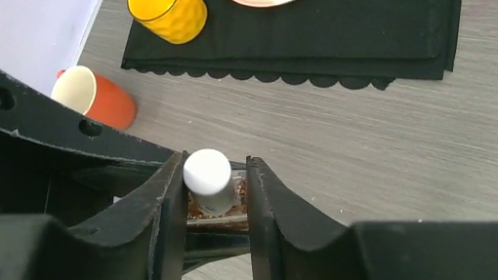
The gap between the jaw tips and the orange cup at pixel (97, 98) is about 391 millimetres.
